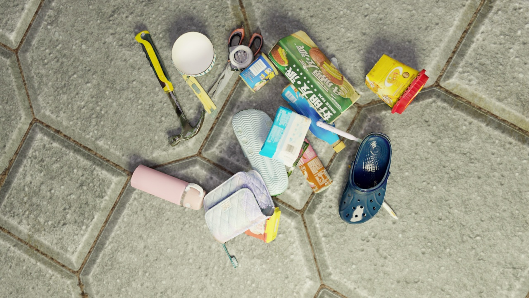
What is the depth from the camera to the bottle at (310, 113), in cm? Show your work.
Edges: (284, 88), (339, 151)
Actual size parallel to the image plane ≈ 22.0 cm
Apparent size = √((339 - 284)² + (151 - 88)²) = 84 px
Focal length ≈ 380 px
Depth = focal length · actual size / apparent size = 380 · 22.0 / 84 = 99.5 cm
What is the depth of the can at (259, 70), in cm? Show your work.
Edges: (246, 84), (271, 62)
Actual size parallel to the image plane ≈ 8.9 cm
Apparent size = √((271 - 246)² + (84 - 62)²) = 33 px
Depth = focal length · actual size / apparent size = 380 · 8.9 / 33 = 102.5 cm
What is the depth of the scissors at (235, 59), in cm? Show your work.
Edges: (243, 27), (215, 98)
Actual size parallel to the image plane ≈ 21.0 cm
Apparent size = √((243 - 215)² + (98 - 27)²) = 76 px
Depth = focal length · actual size / apparent size = 380 · 21.0 / 76 = 105.0 cm
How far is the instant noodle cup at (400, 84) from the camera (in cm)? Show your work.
Edges: (425, 70), (391, 111)
Actual size parallel to the image plane ≈ 13.6 cm
Apparent size = √((425 - 391)² + (111 - 70)²) = 53 px
Depth = focal length · actual size / apparent size = 380 · 13.6 / 53 = 97.5 cm
